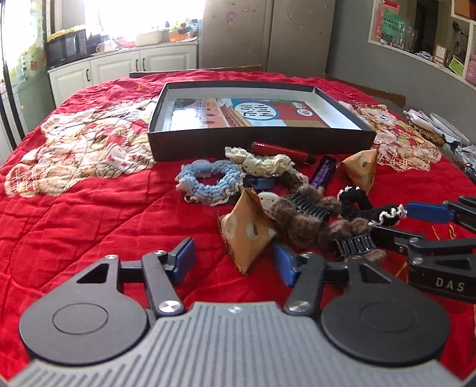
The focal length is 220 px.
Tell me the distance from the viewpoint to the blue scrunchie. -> 19.8 cm
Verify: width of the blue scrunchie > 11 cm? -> nope
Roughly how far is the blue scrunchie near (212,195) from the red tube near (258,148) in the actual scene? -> 8.1 cm
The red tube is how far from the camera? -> 24.1 cm
